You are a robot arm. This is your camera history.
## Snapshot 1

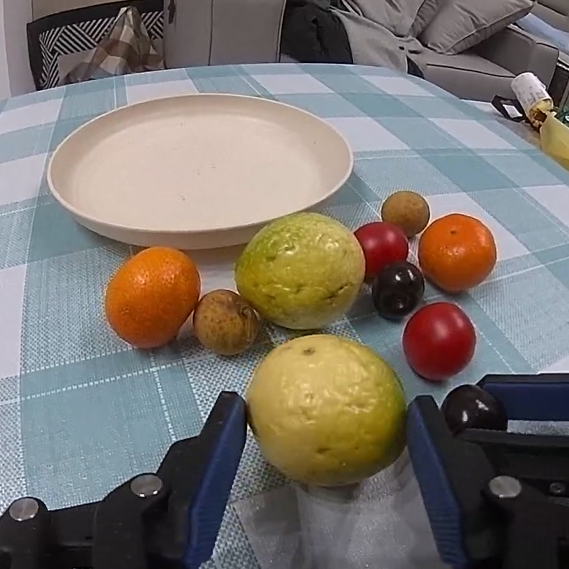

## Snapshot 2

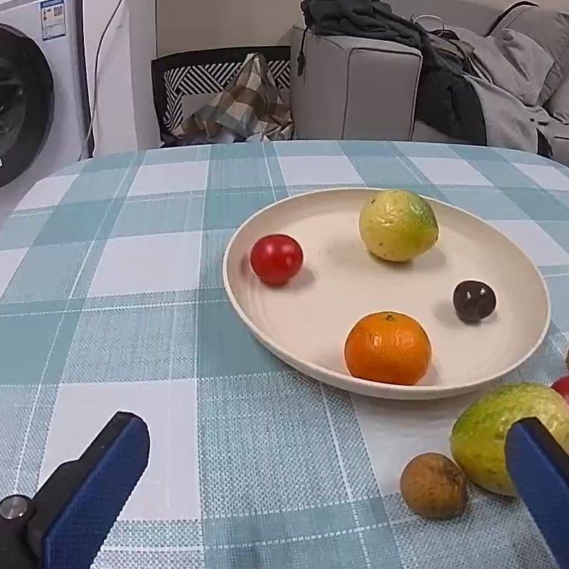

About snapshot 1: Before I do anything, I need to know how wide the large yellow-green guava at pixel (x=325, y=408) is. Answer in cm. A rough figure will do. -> Roughly 4 cm
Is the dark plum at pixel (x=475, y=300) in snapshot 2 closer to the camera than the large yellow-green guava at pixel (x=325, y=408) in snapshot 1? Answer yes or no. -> No
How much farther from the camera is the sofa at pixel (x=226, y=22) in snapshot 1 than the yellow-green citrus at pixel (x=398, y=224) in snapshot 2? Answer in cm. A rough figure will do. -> 56 cm
